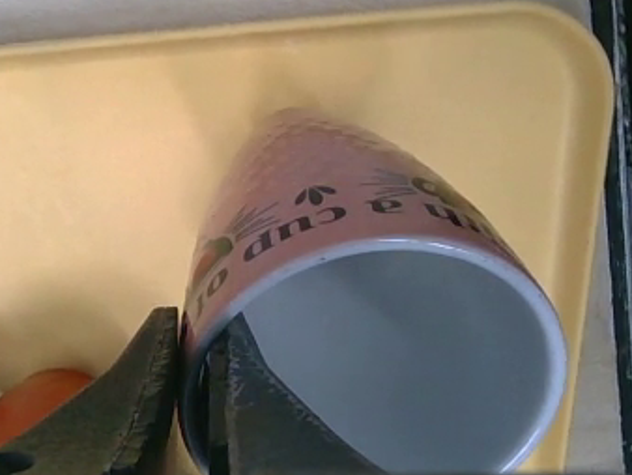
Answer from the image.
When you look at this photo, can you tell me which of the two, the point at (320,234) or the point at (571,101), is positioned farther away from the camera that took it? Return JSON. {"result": "point at (571,101)"}
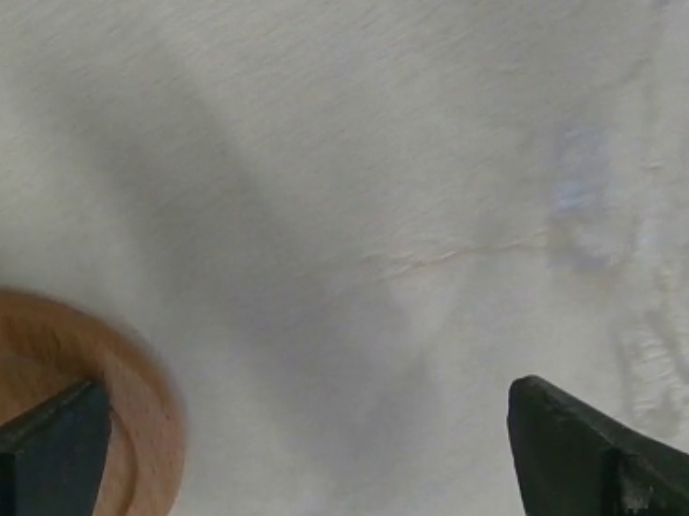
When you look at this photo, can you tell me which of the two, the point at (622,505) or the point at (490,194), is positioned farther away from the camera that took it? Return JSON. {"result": "point at (490,194)"}
